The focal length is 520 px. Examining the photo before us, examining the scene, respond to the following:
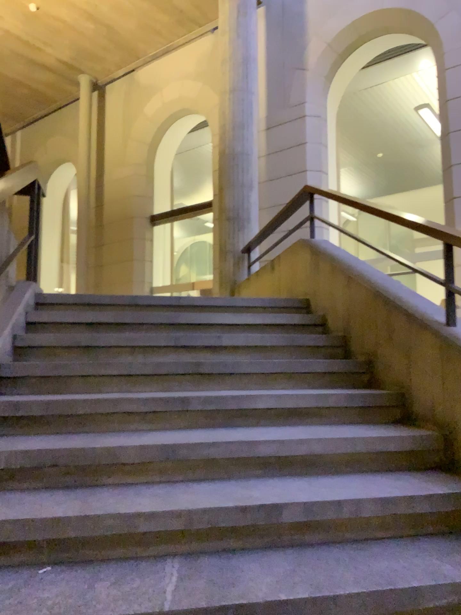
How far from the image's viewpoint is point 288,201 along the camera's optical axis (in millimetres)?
4531

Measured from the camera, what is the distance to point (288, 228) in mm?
4594

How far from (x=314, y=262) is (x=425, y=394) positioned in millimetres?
1584

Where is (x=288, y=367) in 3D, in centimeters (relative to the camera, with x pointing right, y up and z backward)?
(32, -37, -284)

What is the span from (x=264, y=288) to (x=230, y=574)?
3426 millimetres

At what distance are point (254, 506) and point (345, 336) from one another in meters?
1.68

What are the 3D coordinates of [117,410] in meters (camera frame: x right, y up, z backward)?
(-0.51, -0.50, -2.33)

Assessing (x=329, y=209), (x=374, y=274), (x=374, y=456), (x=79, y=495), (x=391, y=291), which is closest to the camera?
(x=79, y=495)

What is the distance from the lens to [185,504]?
1666 millimetres

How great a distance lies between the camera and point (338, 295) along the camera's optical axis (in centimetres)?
334

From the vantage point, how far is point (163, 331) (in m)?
3.12

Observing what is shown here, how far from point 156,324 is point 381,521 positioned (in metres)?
1.83

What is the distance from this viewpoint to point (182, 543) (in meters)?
1.66

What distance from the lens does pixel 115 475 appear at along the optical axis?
194 centimetres

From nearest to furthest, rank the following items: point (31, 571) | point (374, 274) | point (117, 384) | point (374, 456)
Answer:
1. point (31, 571)
2. point (374, 456)
3. point (117, 384)
4. point (374, 274)

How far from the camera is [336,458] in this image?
7.06 feet

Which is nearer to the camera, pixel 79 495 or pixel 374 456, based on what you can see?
pixel 79 495

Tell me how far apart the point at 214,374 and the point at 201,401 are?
0.28 metres

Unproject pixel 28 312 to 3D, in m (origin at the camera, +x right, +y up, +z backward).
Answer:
(-1.22, -0.07, -3.14)

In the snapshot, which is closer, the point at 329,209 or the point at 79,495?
the point at 79,495

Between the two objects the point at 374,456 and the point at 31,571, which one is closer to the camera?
the point at 31,571

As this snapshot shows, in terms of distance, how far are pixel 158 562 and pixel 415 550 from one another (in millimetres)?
833

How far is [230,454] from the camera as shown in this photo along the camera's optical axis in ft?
6.83
